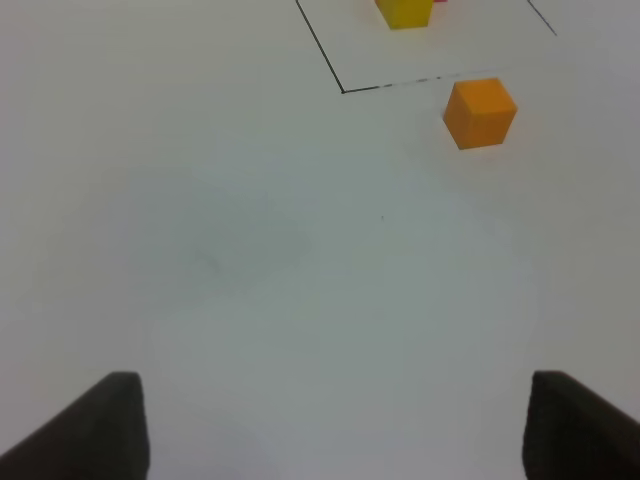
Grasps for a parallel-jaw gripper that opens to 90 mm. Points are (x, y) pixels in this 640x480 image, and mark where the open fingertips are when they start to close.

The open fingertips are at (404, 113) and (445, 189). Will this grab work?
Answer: No

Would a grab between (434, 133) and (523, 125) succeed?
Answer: Yes

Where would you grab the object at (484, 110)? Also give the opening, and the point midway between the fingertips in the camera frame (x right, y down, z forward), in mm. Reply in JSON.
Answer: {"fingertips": [[421, 119], [523, 116]], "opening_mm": 87, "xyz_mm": [129, -100, 512]}

